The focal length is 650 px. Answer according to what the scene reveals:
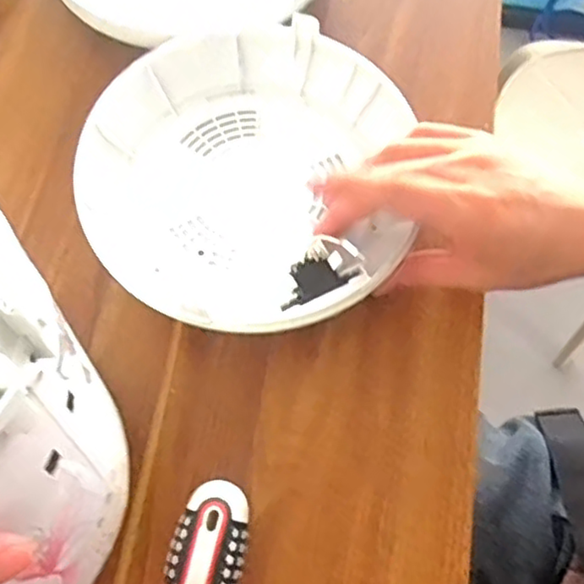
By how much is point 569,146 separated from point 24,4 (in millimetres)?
625

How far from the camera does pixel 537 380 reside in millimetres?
1097

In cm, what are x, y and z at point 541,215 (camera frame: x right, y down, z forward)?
(12.8, -3.9, 33.8)

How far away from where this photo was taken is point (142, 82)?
42.5cm

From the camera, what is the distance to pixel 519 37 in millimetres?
1532

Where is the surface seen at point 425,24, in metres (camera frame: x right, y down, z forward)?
(0.098, -0.198, 0.489)

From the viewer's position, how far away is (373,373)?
1.230 feet

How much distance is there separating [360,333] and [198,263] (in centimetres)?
10.4

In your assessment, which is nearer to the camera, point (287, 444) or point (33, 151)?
point (287, 444)

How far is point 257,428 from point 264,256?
0.101m

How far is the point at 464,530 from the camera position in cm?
34.1

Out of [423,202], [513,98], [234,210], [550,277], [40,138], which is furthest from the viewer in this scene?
[513,98]

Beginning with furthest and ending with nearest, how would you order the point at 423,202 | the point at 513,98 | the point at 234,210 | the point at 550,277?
the point at 513,98, the point at 234,210, the point at 550,277, the point at 423,202

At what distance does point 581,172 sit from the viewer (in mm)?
795

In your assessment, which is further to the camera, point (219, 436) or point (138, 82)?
point (138, 82)

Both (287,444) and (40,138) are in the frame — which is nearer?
(287,444)

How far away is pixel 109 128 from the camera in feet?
1.356

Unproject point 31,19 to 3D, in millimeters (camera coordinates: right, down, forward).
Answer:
(-188, -197, 475)

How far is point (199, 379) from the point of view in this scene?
0.371 metres

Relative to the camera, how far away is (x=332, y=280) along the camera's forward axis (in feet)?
1.207

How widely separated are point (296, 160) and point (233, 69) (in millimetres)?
79

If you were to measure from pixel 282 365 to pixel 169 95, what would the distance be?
198mm

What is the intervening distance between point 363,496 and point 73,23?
0.379 m
